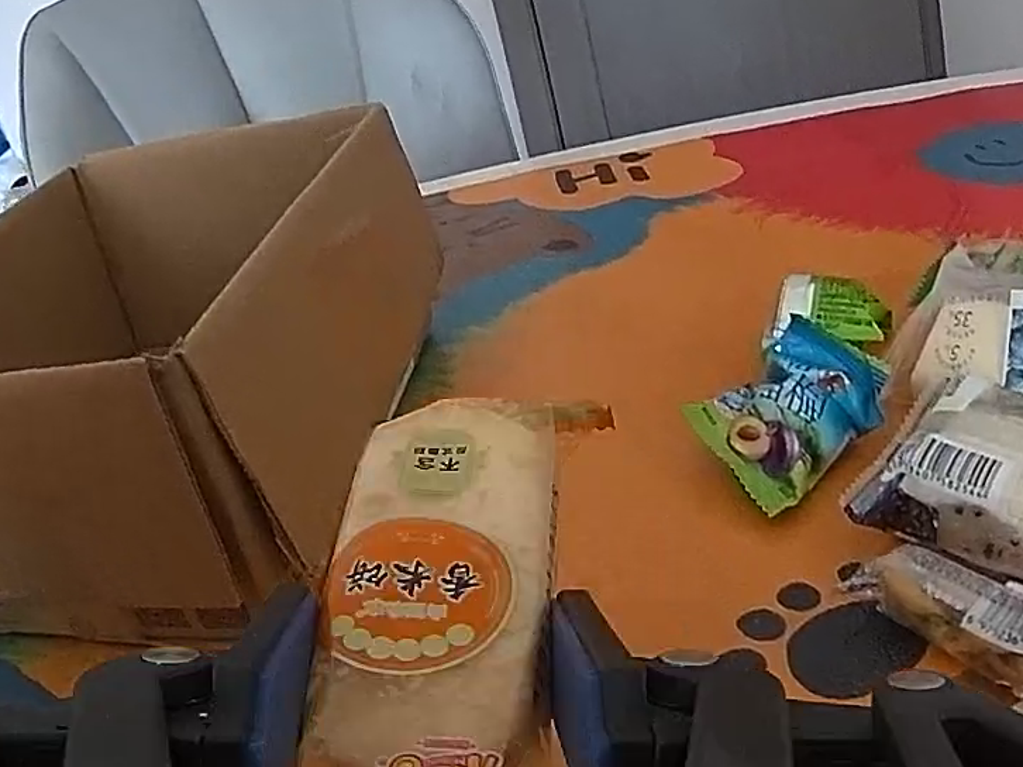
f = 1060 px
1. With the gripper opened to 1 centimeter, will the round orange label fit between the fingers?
no
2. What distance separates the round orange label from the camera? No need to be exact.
14 centimeters
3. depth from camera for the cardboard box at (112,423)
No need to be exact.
25 centimeters
